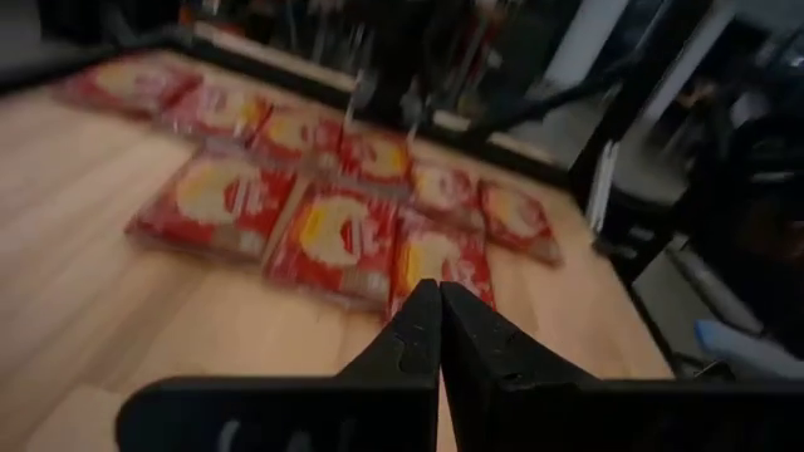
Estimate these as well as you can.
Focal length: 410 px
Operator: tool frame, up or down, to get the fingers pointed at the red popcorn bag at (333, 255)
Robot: down
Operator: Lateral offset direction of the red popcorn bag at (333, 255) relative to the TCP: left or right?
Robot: left
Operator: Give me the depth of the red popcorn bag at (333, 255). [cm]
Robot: 37.0
